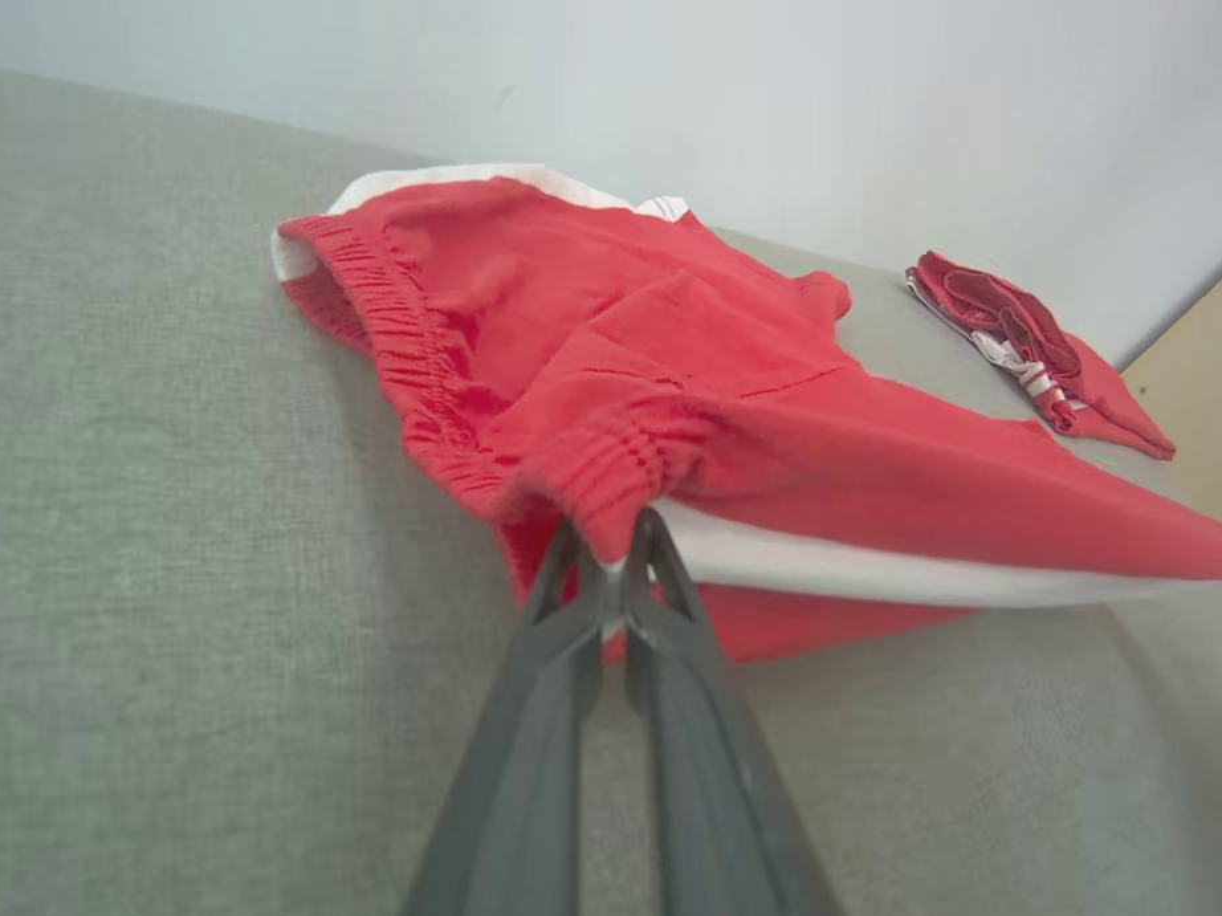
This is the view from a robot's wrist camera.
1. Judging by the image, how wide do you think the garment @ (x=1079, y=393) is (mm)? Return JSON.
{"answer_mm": 47}
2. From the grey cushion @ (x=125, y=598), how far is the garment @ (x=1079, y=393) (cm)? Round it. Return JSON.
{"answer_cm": 52}
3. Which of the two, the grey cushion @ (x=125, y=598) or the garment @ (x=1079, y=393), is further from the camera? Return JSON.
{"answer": "garment"}
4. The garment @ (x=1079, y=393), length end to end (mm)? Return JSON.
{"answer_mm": 208}
